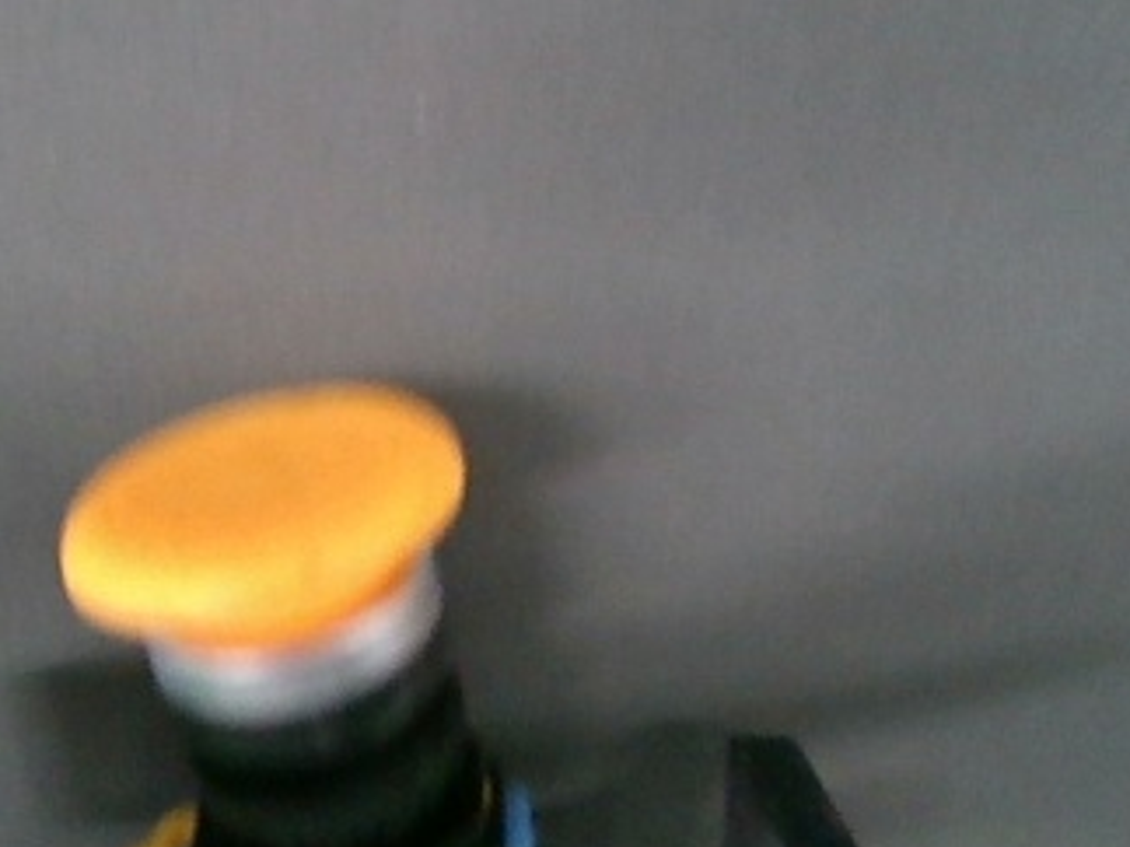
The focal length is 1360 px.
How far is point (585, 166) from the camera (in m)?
0.14
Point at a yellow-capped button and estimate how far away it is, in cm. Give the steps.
Position in the image: (274, 505)
Endpoints: (61, 557), (462, 490)
Apparent span = √((462 − 61)² + (557 − 490)²) = 407 px
Real span ≈ 4.0 cm
Distance from the camera = focal length × real span ÷ apparent span = 1360 × 4.0 ÷ 407 = 13.4 cm
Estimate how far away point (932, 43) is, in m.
0.13
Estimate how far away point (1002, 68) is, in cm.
13.4
